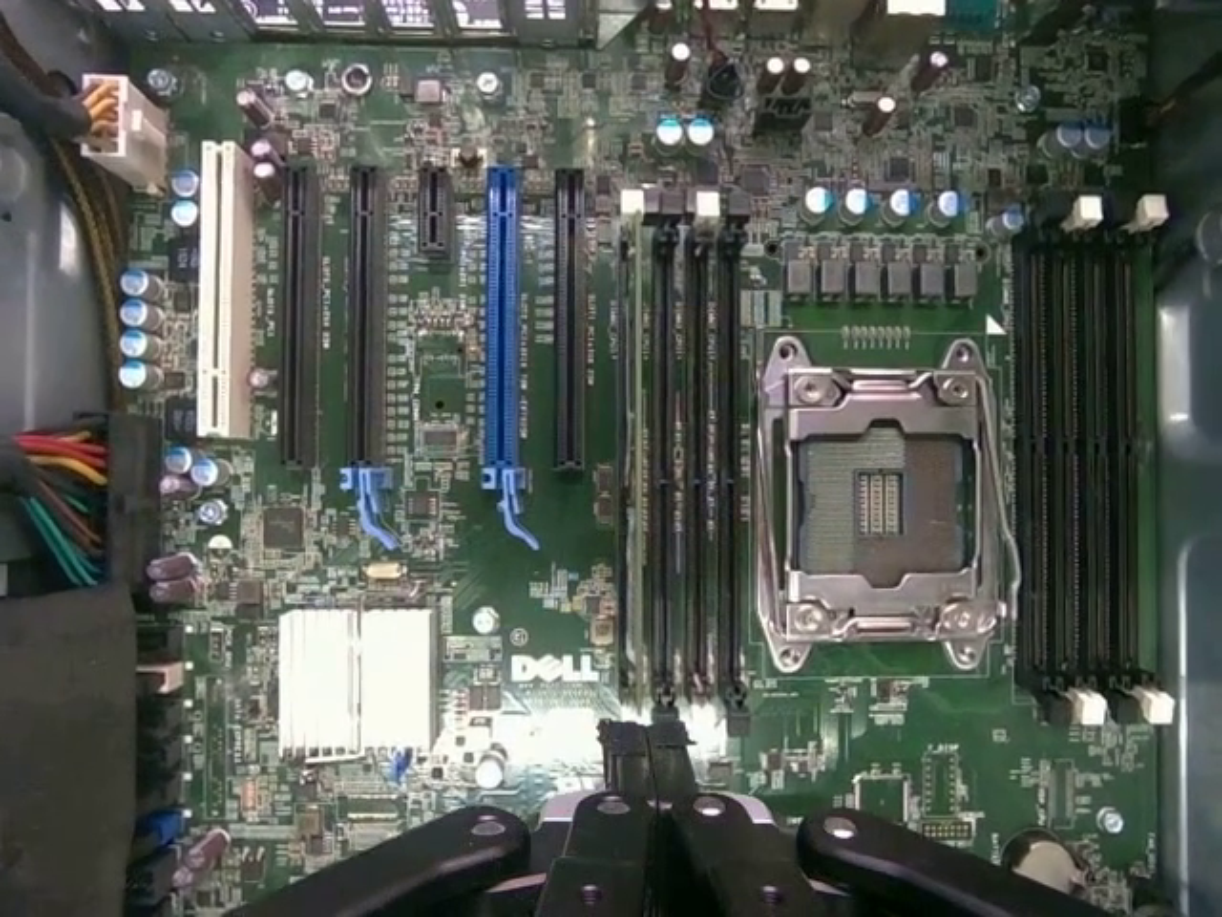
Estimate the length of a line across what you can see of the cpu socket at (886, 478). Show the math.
Actual size ≈ 8.3 cm
Edge pixels: (886, 371), (886, 640)
Apparent size = 640 - 371 = 269 px
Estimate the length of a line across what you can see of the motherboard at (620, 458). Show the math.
Actual size ≈ 30.5 cm
Edge pixels: (167, 460), (1150, 456)
Apparent size = √((1150 - 167)² + (460 - 456)²) = 983 px
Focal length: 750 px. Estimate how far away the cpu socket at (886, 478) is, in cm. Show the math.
Depth = focal length × actual size / apparent size = 750 × 8.3 / 269 = 23.1 cm
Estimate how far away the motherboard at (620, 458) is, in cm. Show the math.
Depth = focal length × actual size / apparent size = 750 × 30.5 / 983 = 23.3 cm
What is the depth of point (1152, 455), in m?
0.239
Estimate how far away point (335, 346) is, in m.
0.232
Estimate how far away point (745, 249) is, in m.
0.236
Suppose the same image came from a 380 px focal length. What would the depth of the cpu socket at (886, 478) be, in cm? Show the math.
Depth = focal length × actual size / apparent size = 380 × 8.3 / 269 = 11.7 cm
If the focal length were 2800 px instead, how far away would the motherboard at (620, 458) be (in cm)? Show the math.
Depth = focal length × actual size / apparent size = 2800 × 30.5 / 983 = 86.9 cm
